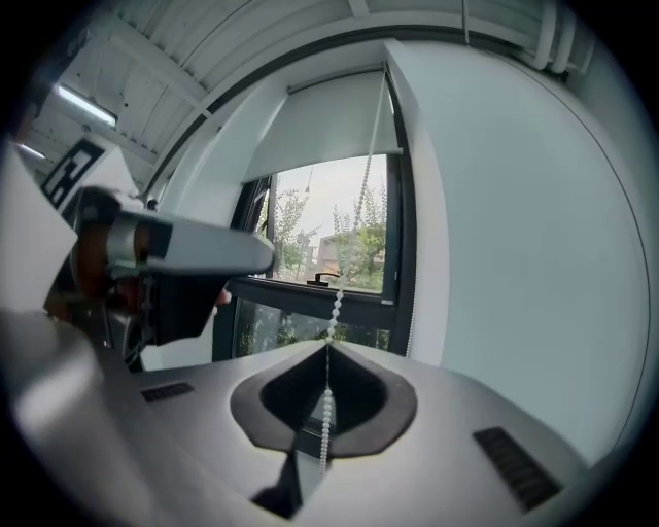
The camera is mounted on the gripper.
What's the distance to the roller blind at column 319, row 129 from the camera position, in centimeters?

58.6 cm.

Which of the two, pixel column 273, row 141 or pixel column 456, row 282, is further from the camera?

Pixel column 273, row 141.

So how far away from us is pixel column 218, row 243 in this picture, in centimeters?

7.7 cm.

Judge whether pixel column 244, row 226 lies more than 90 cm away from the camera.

No.

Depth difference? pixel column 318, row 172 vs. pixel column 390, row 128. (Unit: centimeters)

28.8 cm.

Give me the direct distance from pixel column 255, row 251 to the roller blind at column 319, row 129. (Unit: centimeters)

79.1 cm.

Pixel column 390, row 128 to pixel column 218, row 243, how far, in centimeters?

71.5 cm.

